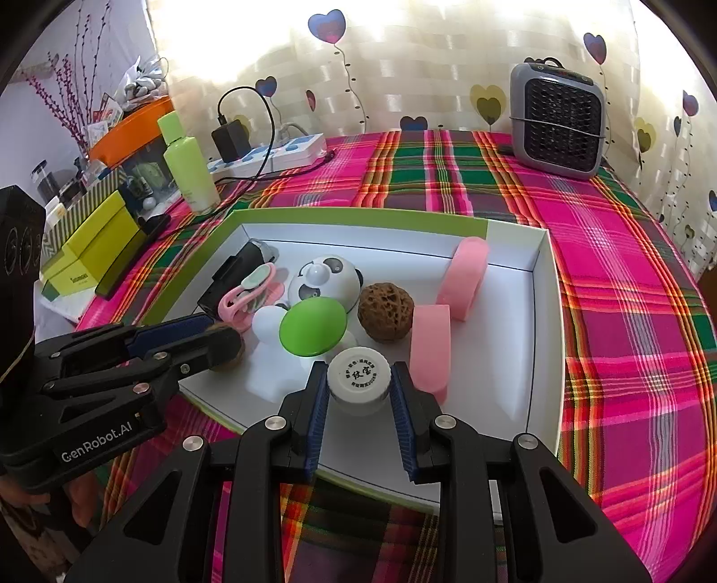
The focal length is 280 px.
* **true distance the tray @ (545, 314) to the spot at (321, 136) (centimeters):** 38.6
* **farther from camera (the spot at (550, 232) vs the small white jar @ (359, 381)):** spot at (550, 232)
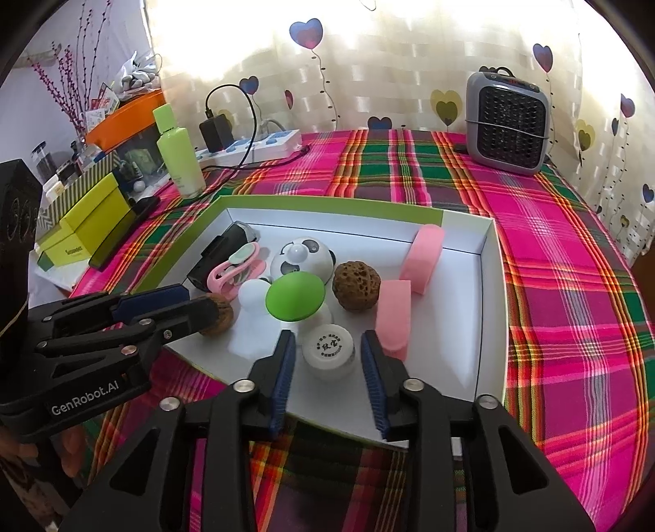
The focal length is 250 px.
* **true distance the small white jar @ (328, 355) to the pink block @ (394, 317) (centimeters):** 3.8
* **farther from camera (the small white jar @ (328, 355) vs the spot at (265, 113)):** spot at (265, 113)
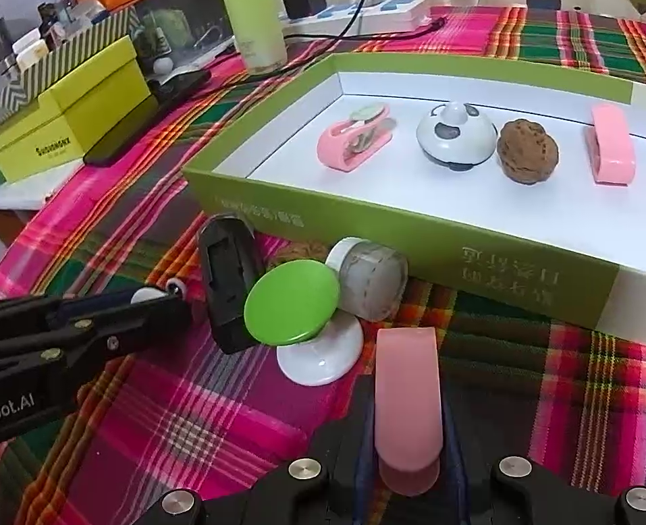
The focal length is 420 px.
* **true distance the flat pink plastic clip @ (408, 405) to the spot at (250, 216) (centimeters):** 13.0
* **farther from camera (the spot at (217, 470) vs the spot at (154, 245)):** spot at (154, 245)
